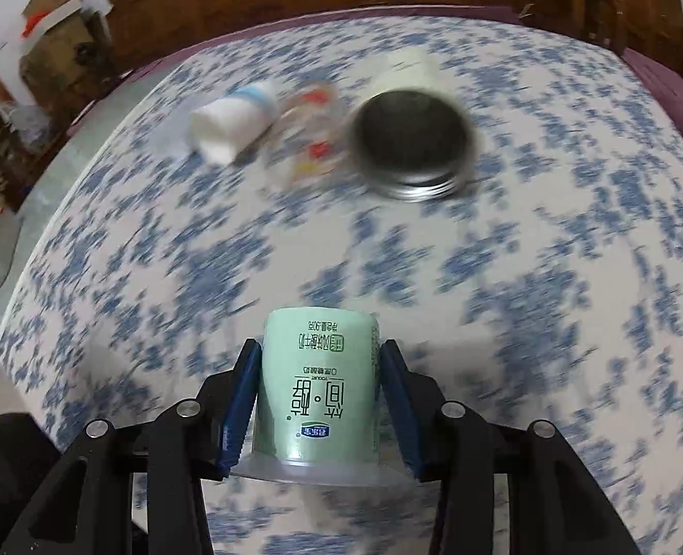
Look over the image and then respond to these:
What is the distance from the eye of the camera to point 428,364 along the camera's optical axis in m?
0.173

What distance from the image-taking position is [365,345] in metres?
0.112

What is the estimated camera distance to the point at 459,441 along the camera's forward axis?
0.069 meters

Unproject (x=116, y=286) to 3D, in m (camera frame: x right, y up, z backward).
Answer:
(-0.218, -0.010, -0.252)

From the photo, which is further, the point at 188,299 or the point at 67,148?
the point at 67,148

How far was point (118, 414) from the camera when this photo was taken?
18.7cm

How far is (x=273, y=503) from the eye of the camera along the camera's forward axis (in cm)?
14.7

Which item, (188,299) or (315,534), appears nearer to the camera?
(315,534)

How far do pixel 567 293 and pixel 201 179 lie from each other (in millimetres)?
343

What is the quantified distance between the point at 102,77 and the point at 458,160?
2.082 metres

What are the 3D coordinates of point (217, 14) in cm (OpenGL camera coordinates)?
(-54.5, 121.1, -99.3)

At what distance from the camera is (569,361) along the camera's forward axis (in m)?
0.152

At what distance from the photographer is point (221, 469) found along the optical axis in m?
0.065

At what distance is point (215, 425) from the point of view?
0.242 feet

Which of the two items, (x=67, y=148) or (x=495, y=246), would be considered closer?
(x=495, y=246)

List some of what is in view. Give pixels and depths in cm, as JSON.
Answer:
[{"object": "pale green yogurt cup", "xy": [318, 386], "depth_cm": 9.9}]

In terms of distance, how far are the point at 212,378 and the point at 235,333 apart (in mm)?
117

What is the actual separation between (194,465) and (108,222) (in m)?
0.367
